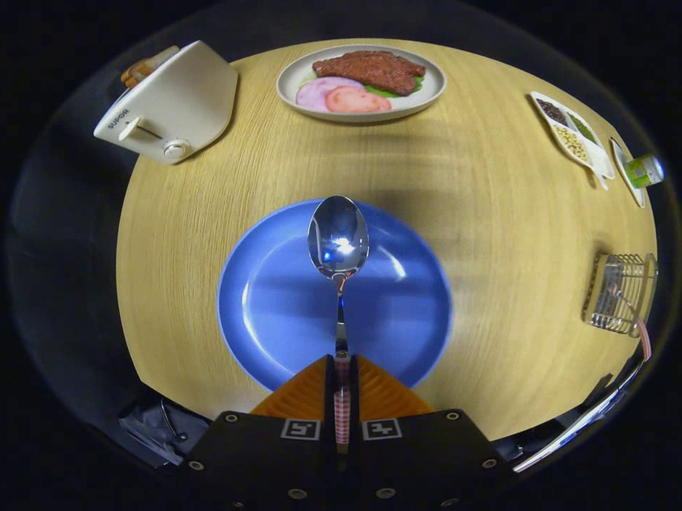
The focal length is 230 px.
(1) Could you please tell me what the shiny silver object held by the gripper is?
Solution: It is a spoon.
(2) Work out how much farther point (430,174) lies from the camera than the spot at (337,242) does. In inches, please.
Solution: 2.3
(3) How far off is point (455,311) from whoever took this picture (inches)?
Solution: 7.2
(4) The blue plate at (266,313) — depth (inches)?
Solution: 8.1
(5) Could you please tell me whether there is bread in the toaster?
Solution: Yes, there is bread sticking out of the toaster.
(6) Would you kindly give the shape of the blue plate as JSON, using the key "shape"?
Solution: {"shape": "round"}
